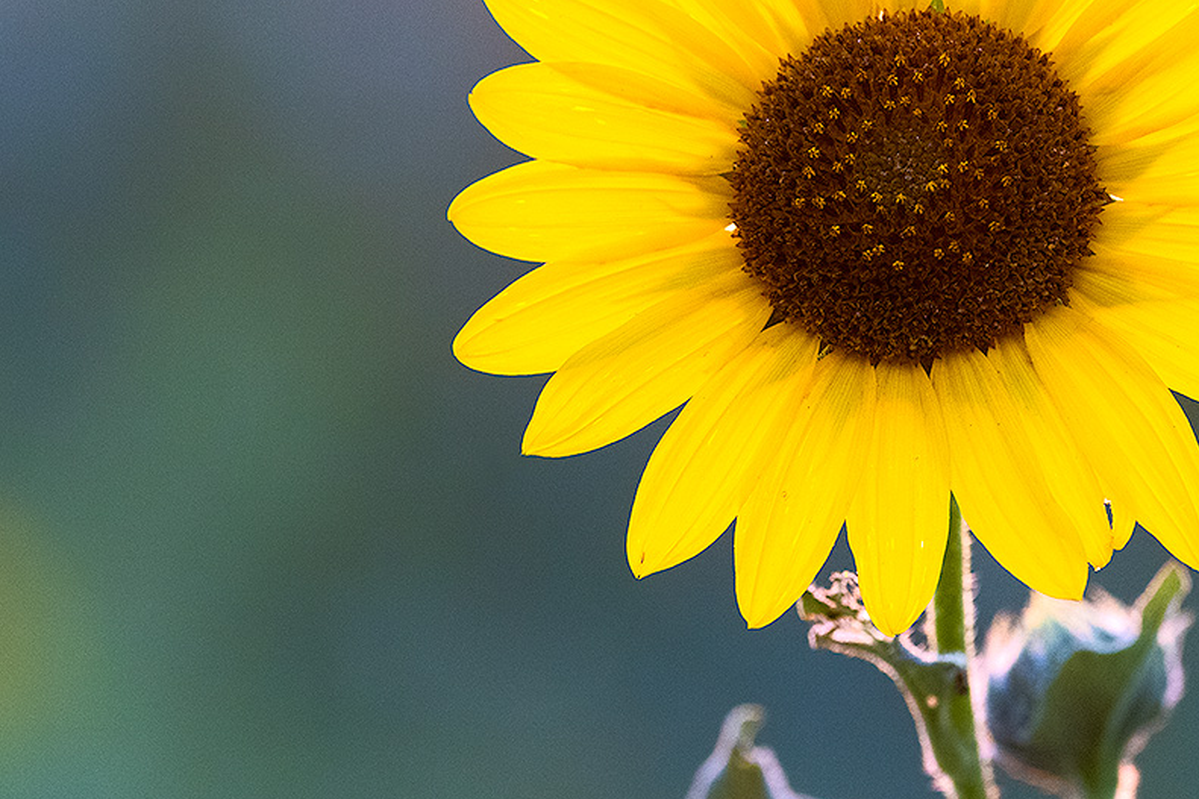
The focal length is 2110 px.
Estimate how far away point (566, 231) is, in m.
0.20
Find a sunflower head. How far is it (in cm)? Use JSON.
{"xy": [916, 176], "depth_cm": 19.8}
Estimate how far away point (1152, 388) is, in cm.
19.5
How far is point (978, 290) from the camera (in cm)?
20.0
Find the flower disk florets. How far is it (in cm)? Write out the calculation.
Location: (914, 188)
Edges: (738, 228), (1090, 144)
Apparent span = √((1090 − 738)² + (228 − 144)²) = 362 px
Physical span ≈ 3.4 cm
Distance from the camera = focal length × physical span ÷ apparent span = 2110 × 3.4 ÷ 362 = 19.8 cm
